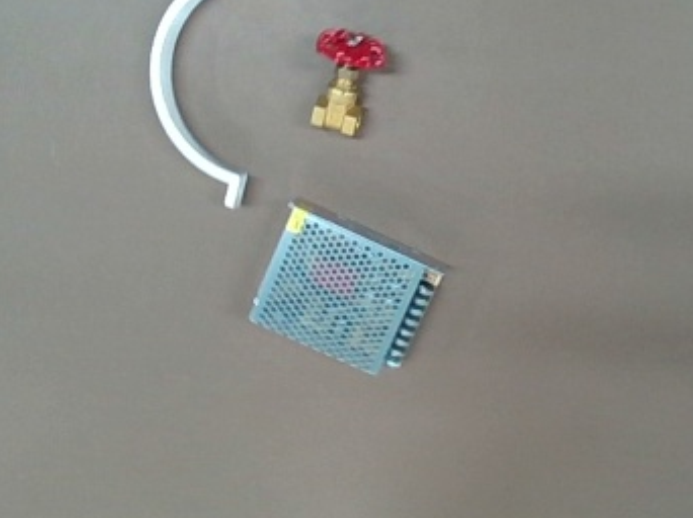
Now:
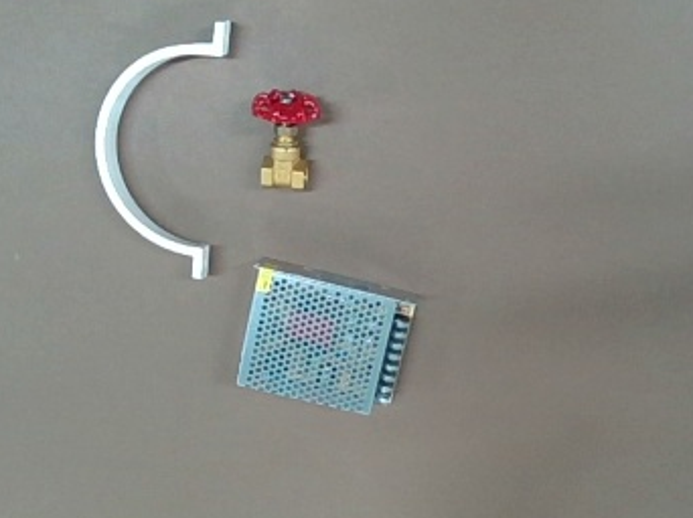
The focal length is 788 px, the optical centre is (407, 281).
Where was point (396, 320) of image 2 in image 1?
[420, 286]
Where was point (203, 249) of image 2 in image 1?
[241, 178]
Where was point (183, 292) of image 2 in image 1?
[212, 217]
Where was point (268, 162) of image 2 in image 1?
[322, 102]
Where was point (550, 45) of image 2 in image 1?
[632, 35]
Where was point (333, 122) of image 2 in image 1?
[395, 73]
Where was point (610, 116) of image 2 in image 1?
[680, 120]
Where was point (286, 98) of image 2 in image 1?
[353, 39]
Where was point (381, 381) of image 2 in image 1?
[394, 344]
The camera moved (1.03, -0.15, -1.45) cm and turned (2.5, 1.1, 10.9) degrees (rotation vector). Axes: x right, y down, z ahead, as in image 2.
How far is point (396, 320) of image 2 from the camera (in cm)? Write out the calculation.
Match in image 1: (420, 286)
Lens distortion: small
Corrected for the turn = (420, 286) rotated by (-2.5, -1.1, -10.9) degrees = (409, 319)
Shift in x = 409 - 396 = 13 px
Pixels from centre = 409 - 407 = 2 px
Depth = (focal length * move right - pixels from centre * move ahead) / shift = (788 * 1.03 - 2 * (-1.45)) / 13 = (811.64 - (-2.9)) / 13 = 814.54 / 13 = 62.7 cm
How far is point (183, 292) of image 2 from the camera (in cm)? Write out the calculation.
Match in image 1: (212, 217)
Lens distortion: small
Corrected for the turn = (212, 217) rotated by (-2.5, -1.1, -10.9) degrees = (191, 291)
Shift in x = 191 - 183 = 8 px, too small to triangulate
Depth ≈ 64.6 cm
